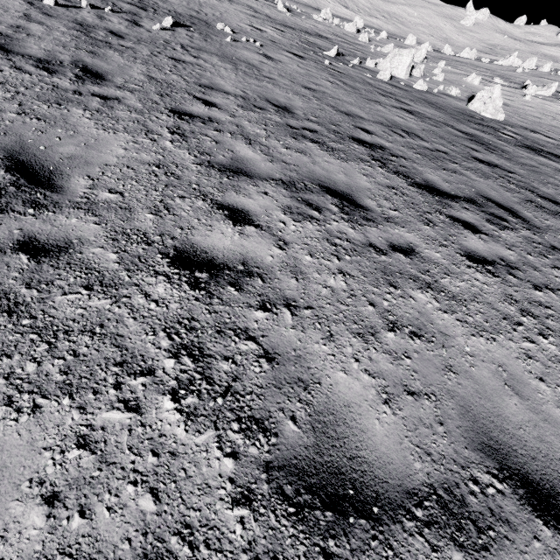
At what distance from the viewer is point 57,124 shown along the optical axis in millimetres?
4078

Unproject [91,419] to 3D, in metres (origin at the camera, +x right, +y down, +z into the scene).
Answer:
(-1.18, 0.87, 1.75)

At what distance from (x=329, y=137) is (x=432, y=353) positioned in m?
5.46

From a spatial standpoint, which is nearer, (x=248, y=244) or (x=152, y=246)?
(x=152, y=246)

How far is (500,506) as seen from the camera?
1955 millimetres

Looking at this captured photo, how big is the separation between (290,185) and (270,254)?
69.3 inches

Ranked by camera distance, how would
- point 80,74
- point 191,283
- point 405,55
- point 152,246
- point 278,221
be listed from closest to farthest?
point 191,283, point 152,246, point 278,221, point 80,74, point 405,55

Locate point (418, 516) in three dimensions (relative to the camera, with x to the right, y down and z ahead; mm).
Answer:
(891, 1521, 1799)

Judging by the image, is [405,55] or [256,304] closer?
[256,304]

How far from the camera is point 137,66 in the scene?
267 inches

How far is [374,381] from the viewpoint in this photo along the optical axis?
94.1 inches

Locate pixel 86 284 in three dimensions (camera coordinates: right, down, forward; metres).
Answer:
(-1.65, 0.04, 2.39)

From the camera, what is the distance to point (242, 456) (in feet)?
5.91

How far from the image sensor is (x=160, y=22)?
11.1m

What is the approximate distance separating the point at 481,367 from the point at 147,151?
5.02m

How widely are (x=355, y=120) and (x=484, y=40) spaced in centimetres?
9778

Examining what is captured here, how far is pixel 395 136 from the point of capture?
7.88 m

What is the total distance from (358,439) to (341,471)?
0.26 meters

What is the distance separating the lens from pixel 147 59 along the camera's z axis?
24.1 ft

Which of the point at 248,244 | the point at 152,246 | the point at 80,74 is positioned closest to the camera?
the point at 152,246

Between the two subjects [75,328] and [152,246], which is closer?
[75,328]

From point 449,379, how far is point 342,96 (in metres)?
10.2

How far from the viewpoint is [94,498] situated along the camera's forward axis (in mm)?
1513
